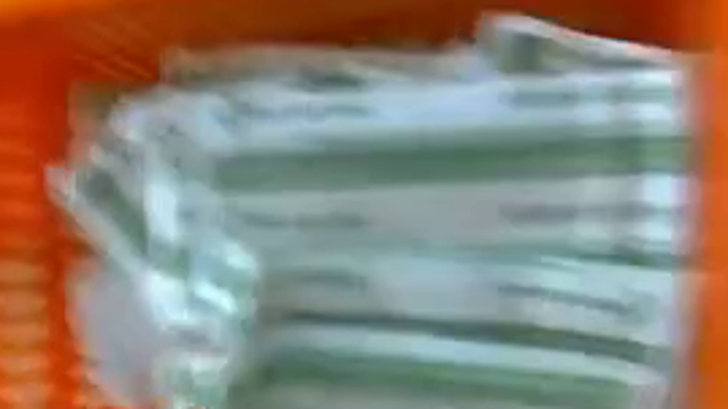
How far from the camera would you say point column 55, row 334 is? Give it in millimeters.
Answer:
The z-distance from the camera to point column 55, row 334 is 199 mm.
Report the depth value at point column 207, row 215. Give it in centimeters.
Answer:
From where the picture was taken, point column 207, row 215 is about 16.4 cm away.
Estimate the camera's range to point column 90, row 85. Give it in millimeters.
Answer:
Looking through the camera, point column 90, row 85 is about 205 mm away.
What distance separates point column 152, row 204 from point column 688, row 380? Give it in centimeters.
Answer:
The segment joining point column 152, row 204 and point column 688, row 380 has a length of 10.4 cm.
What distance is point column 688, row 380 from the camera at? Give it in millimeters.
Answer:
Measured from the camera, point column 688, row 380 is 154 mm away.
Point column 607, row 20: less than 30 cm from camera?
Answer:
Yes.
